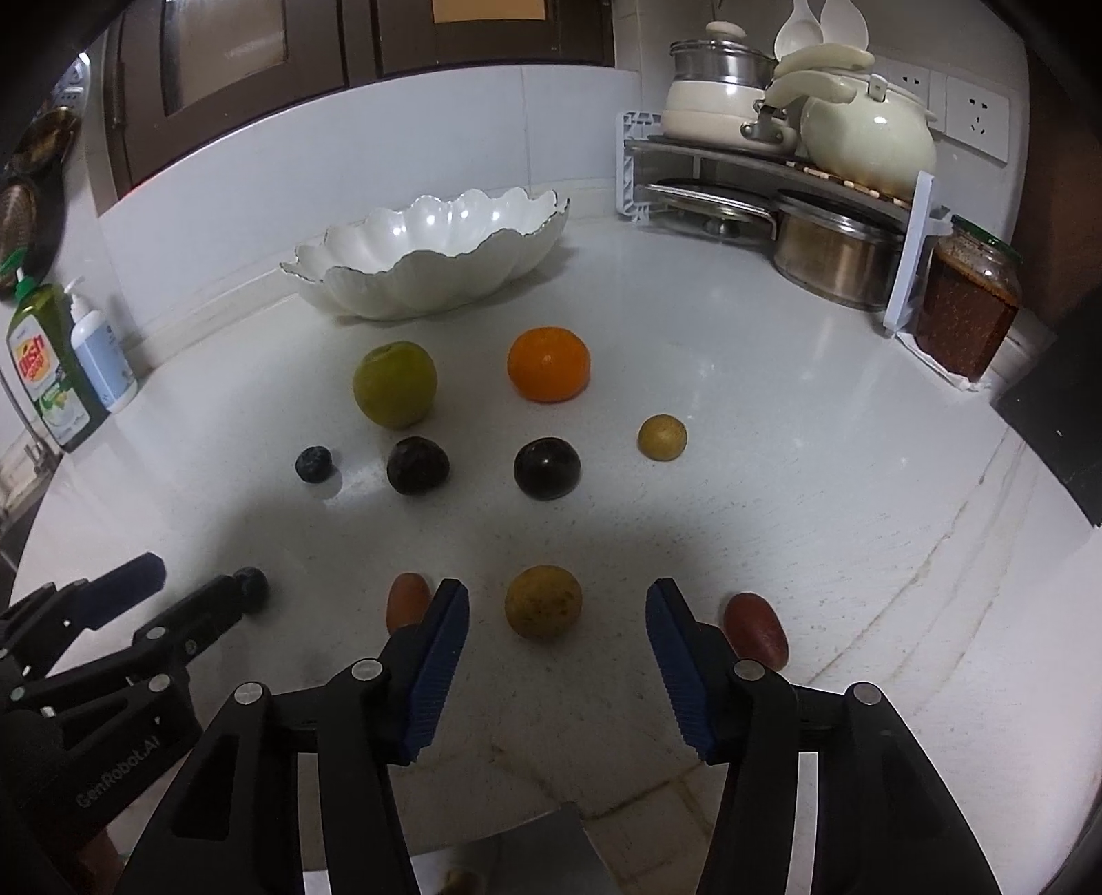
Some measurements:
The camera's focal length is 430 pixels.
- Which side edge of the image is the reddish oval fruit at (751, 626) not nearer to than the round brownish-yellow fruit at (545, 595), right or left?
= left
- If a finger tracing straight across the picture must touch the reddish oval fruit at (751, 626) before the round brownish-yellow fruit at (545, 595), does it start from the right or left?
= right
